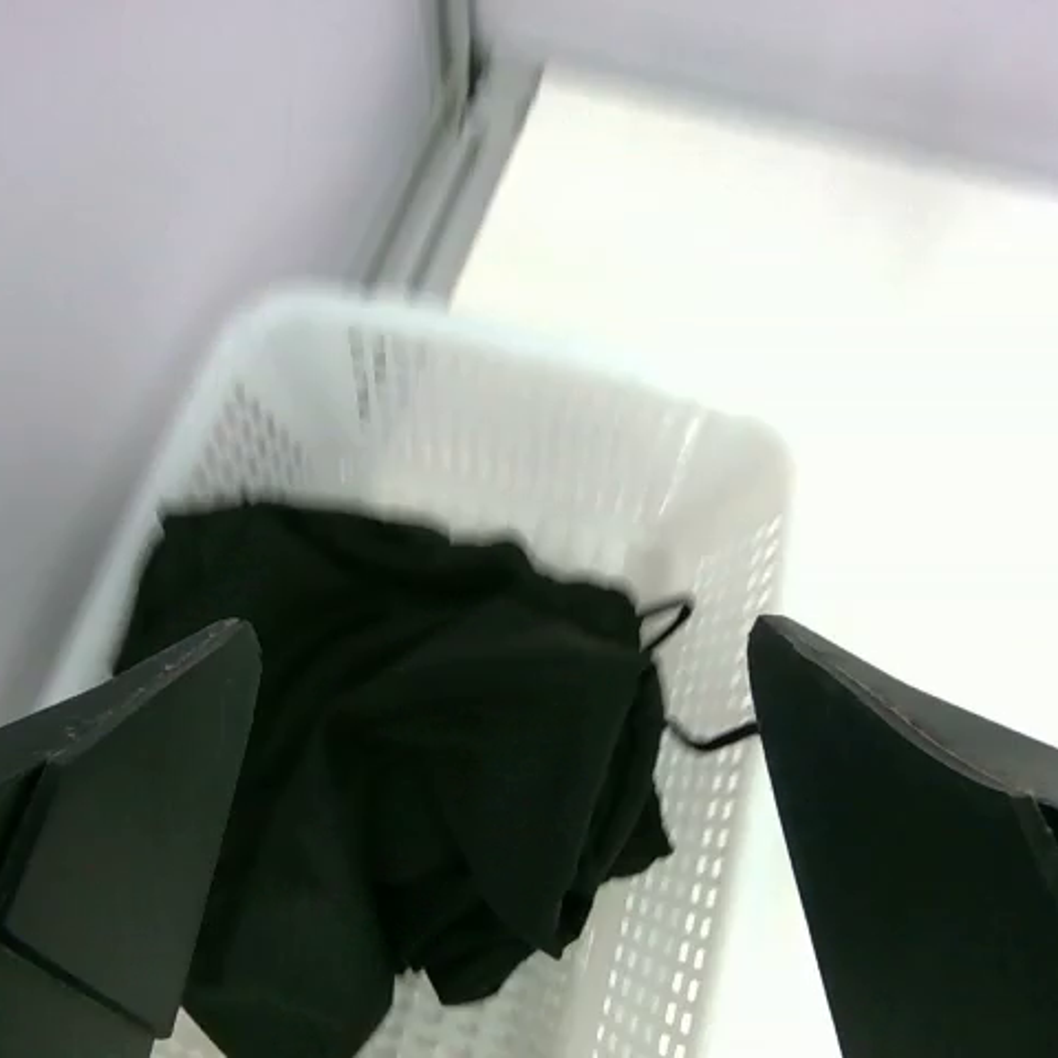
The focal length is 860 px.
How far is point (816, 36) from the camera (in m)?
0.505
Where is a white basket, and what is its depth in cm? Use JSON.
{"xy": [411, 408], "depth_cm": 41.8}
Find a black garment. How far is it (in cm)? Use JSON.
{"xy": [446, 787], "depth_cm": 27.3}
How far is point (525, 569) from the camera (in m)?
0.371
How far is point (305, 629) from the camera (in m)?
0.341
